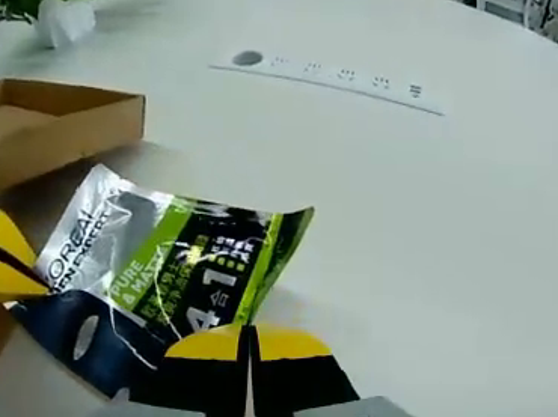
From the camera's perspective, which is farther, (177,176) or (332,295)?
(177,176)

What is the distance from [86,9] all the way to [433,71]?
671 millimetres

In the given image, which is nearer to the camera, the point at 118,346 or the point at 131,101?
the point at 118,346

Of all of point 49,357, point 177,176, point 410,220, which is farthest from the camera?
point 177,176

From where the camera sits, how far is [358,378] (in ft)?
0.523

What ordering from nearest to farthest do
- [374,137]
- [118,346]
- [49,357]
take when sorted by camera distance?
[118,346] → [49,357] → [374,137]

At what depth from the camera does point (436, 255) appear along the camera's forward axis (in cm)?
20.5

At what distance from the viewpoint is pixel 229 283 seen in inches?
5.86

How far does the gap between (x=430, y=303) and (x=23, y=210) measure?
13.76 inches

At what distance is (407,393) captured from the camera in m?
0.151

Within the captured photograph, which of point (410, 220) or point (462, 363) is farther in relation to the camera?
point (410, 220)

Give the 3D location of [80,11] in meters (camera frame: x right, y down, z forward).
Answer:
(-0.405, -0.409, 0.470)

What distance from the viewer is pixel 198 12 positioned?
0.514m

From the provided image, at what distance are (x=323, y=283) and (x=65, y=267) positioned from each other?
157 millimetres

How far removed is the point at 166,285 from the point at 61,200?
171 mm

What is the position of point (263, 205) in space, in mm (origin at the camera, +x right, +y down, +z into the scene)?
(-12, -2, 235)

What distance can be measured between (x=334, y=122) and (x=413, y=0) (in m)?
0.558

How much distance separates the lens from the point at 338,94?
1.059 feet

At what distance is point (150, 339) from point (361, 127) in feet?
0.822

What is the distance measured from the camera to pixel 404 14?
19.86 inches

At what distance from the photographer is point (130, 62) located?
0.395 m

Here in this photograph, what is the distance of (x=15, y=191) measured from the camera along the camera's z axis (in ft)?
0.806

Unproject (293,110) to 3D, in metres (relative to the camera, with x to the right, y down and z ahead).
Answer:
(0.015, -0.097, 0.305)
